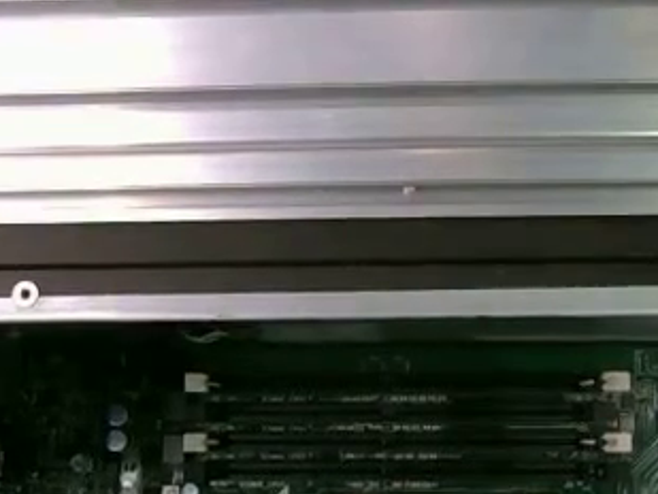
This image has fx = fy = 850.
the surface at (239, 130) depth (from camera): 35.1 centimeters
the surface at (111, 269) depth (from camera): 15.9 centimeters
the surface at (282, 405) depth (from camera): 29.8 centimeters
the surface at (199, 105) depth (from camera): 35.5 centimeters
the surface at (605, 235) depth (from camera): 15.0 centimeters
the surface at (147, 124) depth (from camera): 35.6 centimeters
